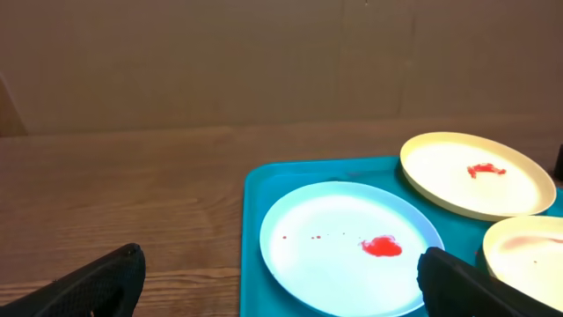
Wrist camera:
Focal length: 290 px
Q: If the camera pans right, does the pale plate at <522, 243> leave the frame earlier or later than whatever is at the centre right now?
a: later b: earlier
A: a
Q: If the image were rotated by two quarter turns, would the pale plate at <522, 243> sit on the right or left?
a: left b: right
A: a
